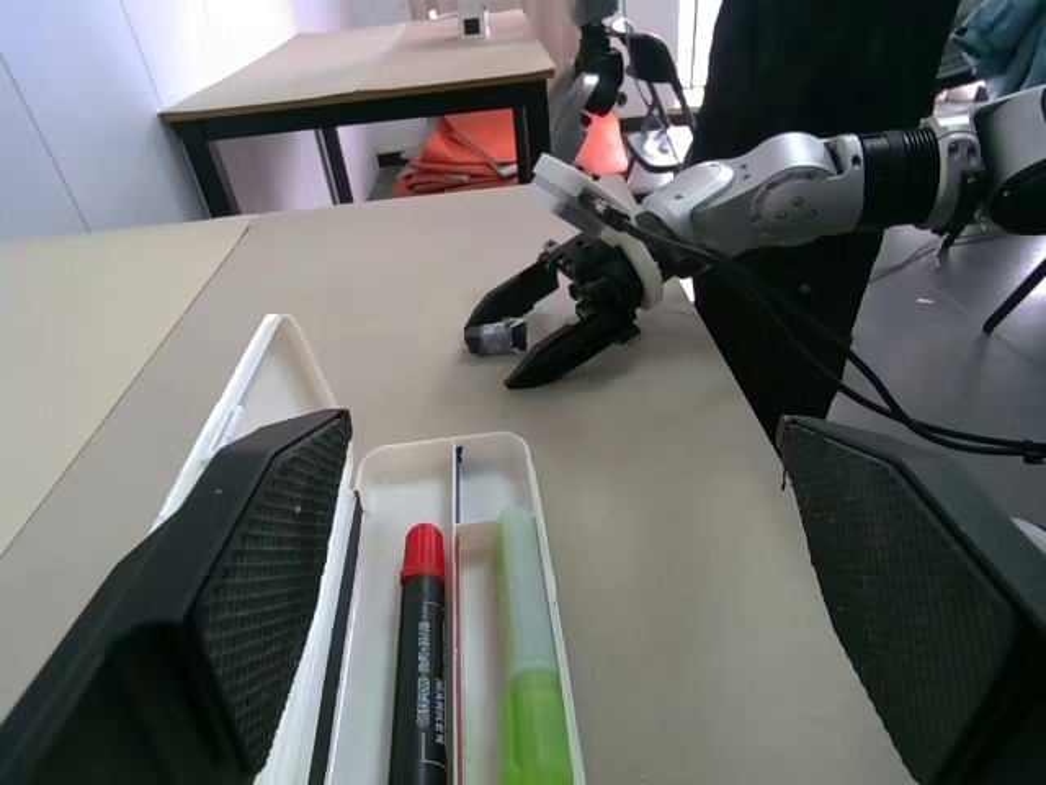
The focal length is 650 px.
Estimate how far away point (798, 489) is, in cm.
9.8
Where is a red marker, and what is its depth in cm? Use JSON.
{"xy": [419, 715], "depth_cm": 22.4}
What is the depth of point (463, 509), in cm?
31.9
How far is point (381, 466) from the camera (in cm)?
33.8
